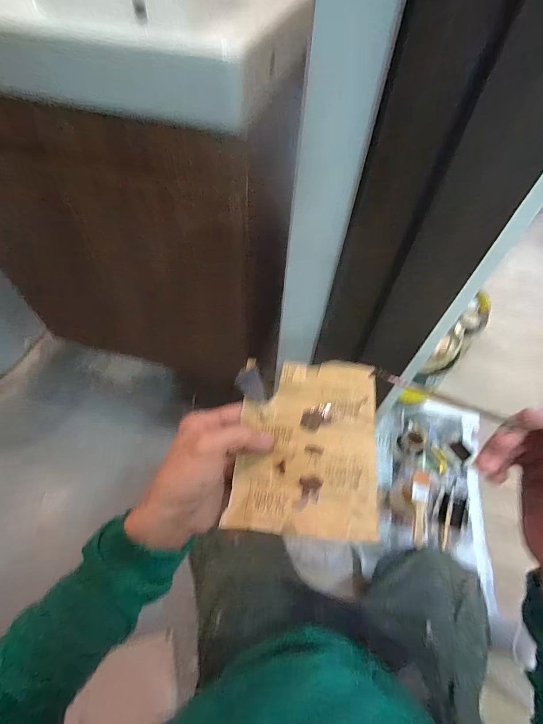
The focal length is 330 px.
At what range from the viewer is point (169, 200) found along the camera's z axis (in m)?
0.478

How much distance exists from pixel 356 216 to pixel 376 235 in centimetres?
2.4

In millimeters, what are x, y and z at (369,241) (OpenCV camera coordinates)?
(85, -106, 291)

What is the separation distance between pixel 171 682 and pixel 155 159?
0.949 meters

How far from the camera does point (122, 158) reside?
1.460 ft

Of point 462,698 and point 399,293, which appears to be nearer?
point 399,293

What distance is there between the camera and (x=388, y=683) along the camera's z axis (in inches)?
16.24

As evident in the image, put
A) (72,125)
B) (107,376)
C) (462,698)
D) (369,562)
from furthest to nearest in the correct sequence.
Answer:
1. (107,376)
2. (369,562)
3. (462,698)
4. (72,125)

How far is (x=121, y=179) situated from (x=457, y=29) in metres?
0.429

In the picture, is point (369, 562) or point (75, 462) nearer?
point (369, 562)

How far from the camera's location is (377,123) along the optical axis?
0.230m

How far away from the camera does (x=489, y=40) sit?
0.563 ft

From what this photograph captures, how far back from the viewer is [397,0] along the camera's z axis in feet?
0.601

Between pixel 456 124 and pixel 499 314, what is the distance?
4.668 ft

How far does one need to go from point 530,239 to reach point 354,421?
1638 millimetres

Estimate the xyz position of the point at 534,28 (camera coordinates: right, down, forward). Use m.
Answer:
(0.128, -0.163, 0.163)

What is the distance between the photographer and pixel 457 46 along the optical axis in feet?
0.595

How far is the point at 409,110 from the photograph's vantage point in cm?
21.4

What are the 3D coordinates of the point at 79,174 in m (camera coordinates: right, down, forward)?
(-0.268, -0.262, 0.465)

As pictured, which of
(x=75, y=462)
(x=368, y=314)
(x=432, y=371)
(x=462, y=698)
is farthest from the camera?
(x=75, y=462)

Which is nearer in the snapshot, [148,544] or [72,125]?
[148,544]

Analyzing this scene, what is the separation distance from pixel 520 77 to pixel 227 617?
26.36 inches

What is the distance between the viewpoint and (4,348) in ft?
3.732
